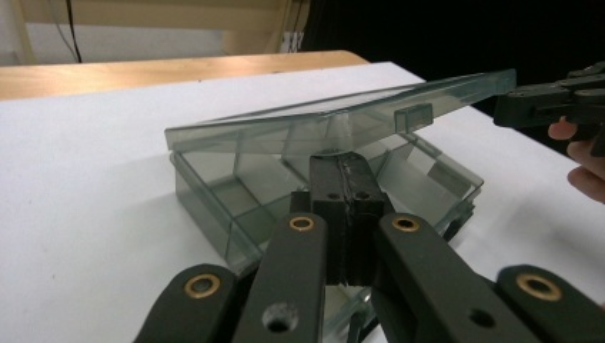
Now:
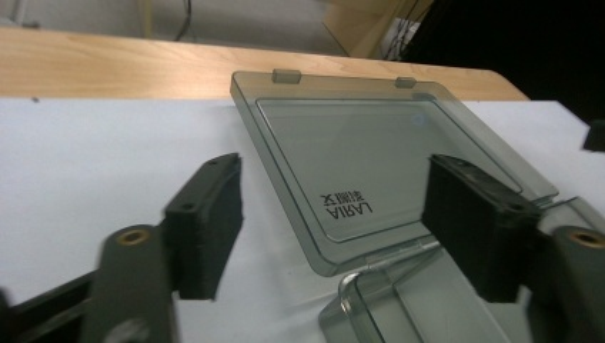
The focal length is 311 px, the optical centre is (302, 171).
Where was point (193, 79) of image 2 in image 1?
[72, 88]
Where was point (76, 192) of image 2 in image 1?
out of view
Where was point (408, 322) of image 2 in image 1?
[247, 191]
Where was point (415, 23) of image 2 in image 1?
[302, 33]
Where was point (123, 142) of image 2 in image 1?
[11, 126]
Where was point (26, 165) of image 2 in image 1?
out of view
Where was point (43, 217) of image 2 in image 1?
out of view
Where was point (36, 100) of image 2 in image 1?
out of view
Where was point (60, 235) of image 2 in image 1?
out of view
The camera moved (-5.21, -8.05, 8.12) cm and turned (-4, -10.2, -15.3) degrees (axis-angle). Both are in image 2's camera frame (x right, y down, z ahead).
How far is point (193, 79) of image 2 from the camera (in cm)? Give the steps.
In image 1: (72, 88)
Lens distortion: small
Corrected for the turn = (72, 88) rotated by (4, 10.2, 15.3) degrees = (173, 27)
Parallax in y = 27 - 79 = -52 px
Pixels from centre = 27 - 171 = -144 px
Depth = (focal length · move down - pixels from centre · move ahead) / parallax = (311 · (-8.05) - (-144) · 8.12) / (-52) = (-2503.55 - (-1169.28)) / (-52) = -1334.27 / (-52) = 25.7 cm
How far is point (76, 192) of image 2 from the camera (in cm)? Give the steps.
In image 1: out of view, so can't triangulate
Estimated depth ≈ 13.9 cm
